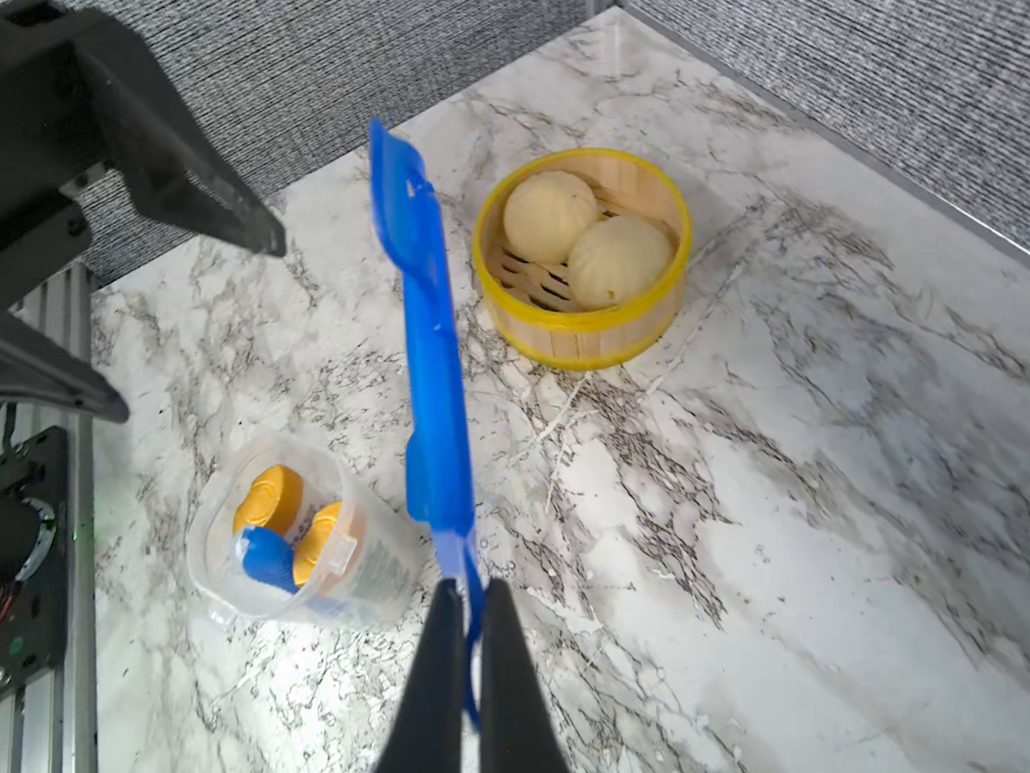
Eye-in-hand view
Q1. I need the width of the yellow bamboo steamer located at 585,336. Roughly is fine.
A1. 0.16 metres

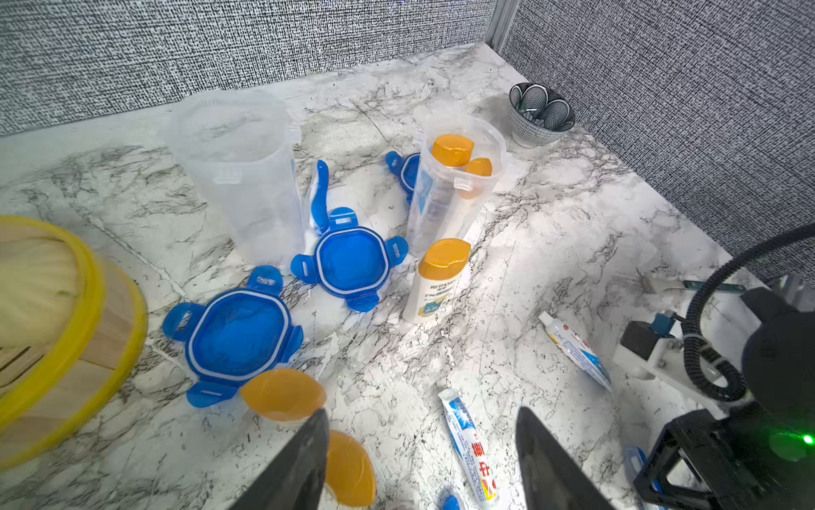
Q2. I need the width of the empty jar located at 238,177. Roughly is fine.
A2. 0.07 metres

